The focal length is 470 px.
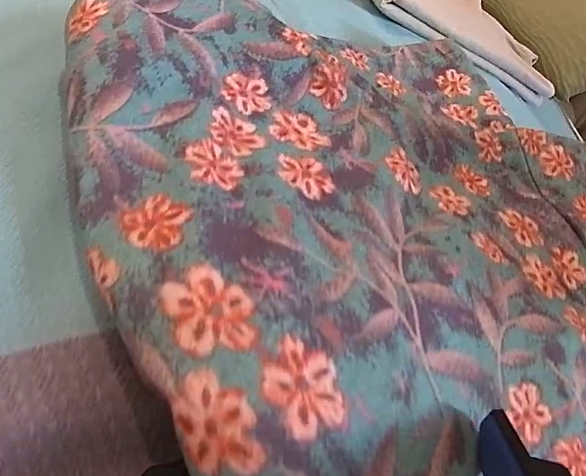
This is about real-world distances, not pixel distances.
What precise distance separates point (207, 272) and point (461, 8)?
15.63 inches

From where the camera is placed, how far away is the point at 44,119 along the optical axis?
0.434 ft

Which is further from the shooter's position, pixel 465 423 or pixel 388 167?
pixel 388 167

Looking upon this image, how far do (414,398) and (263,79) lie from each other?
4.45 inches

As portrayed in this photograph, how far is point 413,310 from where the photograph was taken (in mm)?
123

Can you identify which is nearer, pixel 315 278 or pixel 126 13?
pixel 315 278

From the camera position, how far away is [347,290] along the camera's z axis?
11.6 centimetres

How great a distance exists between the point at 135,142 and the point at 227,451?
3.12 inches

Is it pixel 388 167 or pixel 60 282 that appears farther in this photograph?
pixel 388 167

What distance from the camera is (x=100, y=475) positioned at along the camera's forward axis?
0.083m

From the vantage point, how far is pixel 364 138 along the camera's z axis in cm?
16.8

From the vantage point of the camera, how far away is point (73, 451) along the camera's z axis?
82 mm

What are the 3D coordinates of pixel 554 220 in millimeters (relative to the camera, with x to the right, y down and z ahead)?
(112, -10, 183)

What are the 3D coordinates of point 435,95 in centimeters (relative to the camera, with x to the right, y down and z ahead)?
(7.1, -7.5, 22.9)

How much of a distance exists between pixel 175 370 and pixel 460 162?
0.150 m

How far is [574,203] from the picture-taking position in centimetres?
18.8

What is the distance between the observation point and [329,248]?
123mm
